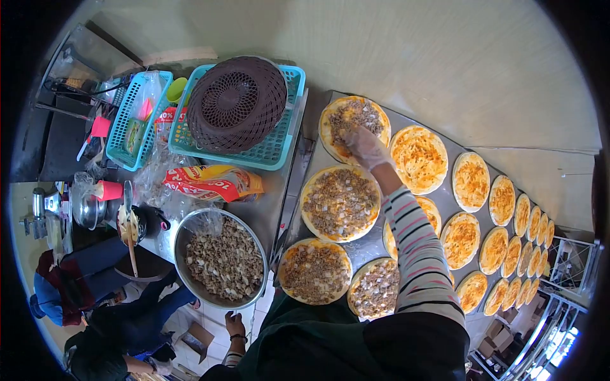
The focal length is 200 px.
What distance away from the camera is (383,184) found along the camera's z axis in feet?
1.303

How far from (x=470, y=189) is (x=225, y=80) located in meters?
0.752

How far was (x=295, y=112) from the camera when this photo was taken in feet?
1.204

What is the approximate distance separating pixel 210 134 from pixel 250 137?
0.084 meters

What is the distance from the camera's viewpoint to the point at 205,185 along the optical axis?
23.0cm

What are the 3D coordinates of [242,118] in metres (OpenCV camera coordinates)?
(-0.124, -0.150, 0.329)

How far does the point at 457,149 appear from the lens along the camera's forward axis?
1.629 ft

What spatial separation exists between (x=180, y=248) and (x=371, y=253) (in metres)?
0.530

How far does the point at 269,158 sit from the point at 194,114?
0.213 metres

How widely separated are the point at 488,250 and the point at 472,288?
0.159 metres

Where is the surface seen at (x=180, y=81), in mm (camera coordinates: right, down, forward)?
(-357, -327, 384)

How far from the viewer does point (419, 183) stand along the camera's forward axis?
1.610 feet

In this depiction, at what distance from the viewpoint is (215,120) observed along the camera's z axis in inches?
12.92

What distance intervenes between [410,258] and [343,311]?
0.973 ft

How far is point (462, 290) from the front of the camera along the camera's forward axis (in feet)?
1.600

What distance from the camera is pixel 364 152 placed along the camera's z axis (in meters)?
0.405

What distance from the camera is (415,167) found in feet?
1.600

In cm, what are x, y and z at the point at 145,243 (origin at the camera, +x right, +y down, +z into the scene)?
(-53.0, 14.5, 45.3)
